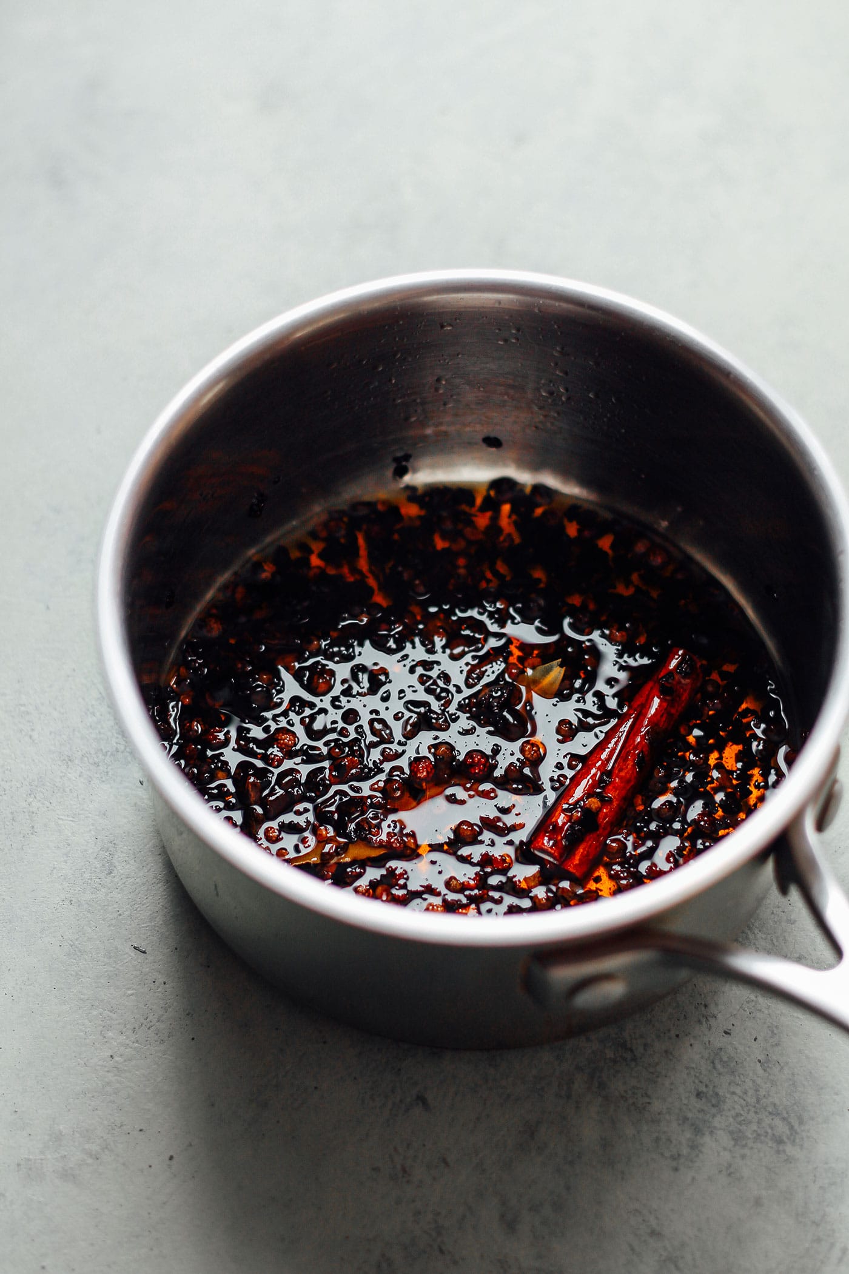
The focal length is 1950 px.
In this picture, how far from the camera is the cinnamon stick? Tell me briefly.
About 48.5 cm.
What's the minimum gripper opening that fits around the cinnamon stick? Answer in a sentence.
My estimate is 1.5 cm.
